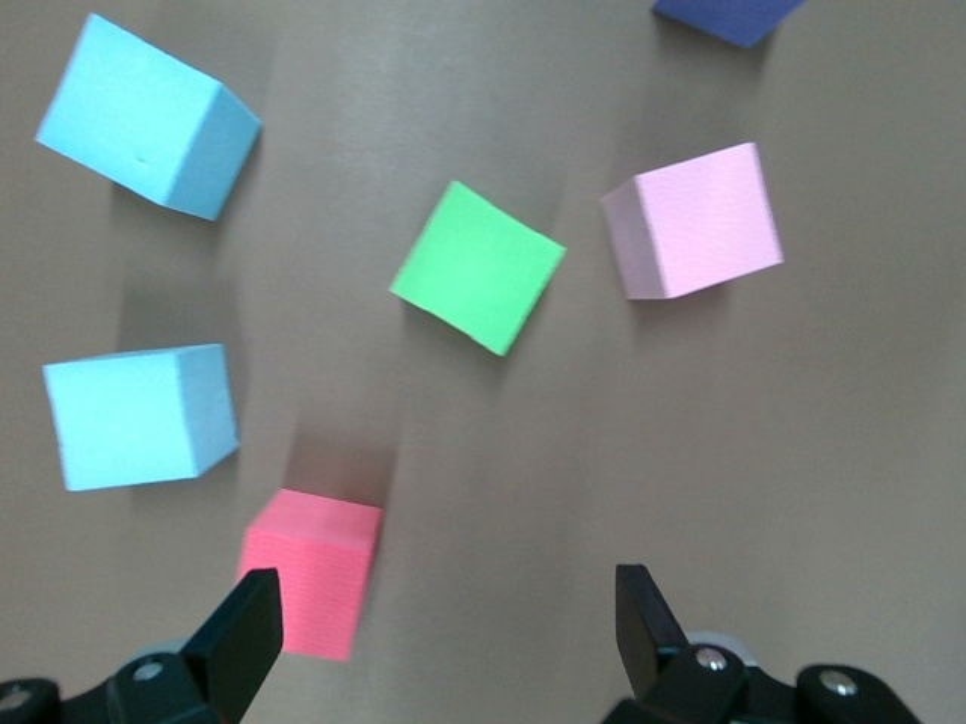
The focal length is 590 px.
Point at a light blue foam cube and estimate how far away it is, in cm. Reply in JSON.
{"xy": [139, 116], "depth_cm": 25.7}
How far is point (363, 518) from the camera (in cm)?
32.4
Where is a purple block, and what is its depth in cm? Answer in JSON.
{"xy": [692, 227], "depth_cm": 27.7}
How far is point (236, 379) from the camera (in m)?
0.330
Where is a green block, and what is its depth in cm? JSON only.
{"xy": [477, 270], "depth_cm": 27.4}
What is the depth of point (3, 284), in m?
0.315
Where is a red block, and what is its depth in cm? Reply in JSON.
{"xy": [317, 539], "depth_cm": 28.3}
